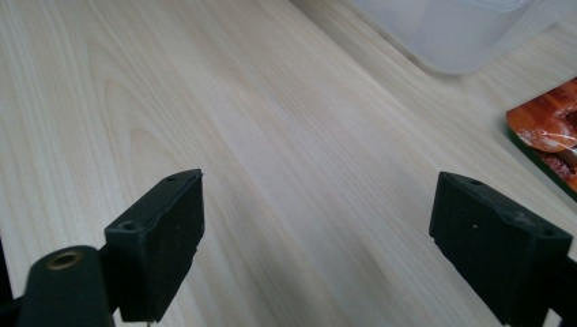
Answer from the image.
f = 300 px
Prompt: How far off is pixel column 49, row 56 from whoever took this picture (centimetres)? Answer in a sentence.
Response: Measured from the camera, pixel column 49, row 56 is 18.6 cm away.

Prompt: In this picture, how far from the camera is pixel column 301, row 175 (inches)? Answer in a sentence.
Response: The range from the camera to pixel column 301, row 175 is 5.8 in.

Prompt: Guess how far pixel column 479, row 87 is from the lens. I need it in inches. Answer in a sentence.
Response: Pixel column 479, row 87 has a depth from the camera of 7.0 in.

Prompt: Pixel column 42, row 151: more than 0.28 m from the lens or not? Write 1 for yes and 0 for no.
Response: 0

